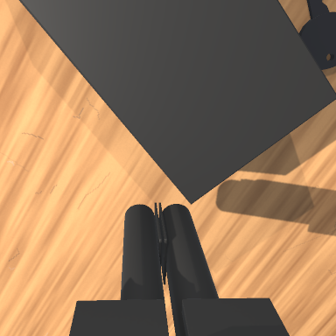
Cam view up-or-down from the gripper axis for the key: up
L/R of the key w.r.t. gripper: right
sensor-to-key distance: 6 in
